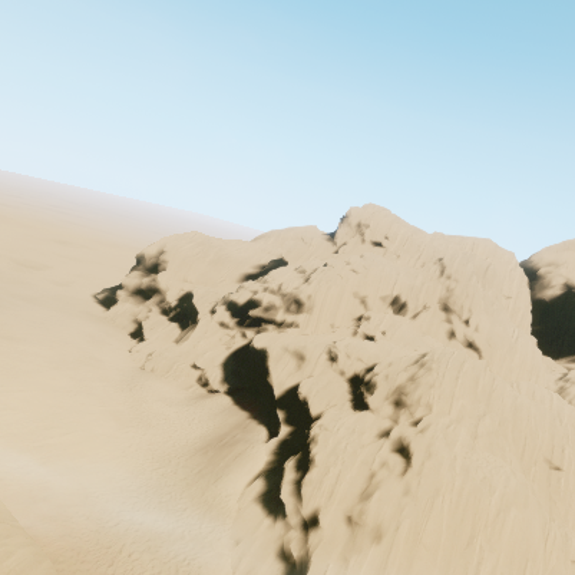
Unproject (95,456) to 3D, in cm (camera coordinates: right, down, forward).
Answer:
(-1328, 1178, 3342)

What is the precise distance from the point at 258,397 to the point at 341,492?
67.3 feet

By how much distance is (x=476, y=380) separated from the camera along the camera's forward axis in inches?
1518

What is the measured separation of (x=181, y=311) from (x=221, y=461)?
32.1 metres

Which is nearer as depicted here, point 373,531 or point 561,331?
point 373,531

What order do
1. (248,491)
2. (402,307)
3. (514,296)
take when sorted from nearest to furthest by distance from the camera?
(248,491) → (402,307) → (514,296)

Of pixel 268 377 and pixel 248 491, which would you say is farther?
pixel 268 377

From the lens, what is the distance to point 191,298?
64.6 m

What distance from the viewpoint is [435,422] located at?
3139 centimetres

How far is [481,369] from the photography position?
130 ft

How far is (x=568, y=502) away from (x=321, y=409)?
20.8 meters

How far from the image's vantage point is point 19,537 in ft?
65.6

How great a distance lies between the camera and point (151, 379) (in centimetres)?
4993

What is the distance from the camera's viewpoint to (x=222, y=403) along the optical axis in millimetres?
47355

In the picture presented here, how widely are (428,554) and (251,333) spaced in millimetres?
33826

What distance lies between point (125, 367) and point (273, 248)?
110ft

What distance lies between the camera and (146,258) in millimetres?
78090

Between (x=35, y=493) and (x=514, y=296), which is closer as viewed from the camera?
(x=35, y=493)

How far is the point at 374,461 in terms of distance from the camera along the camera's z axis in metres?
29.9

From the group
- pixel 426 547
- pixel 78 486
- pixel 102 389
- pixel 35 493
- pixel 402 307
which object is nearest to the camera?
pixel 426 547

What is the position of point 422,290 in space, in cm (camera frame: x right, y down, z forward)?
(1631, 38, 5435)

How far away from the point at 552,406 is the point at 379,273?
2219 cm

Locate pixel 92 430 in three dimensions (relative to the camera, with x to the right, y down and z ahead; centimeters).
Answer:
(-1451, 1074, 3589)
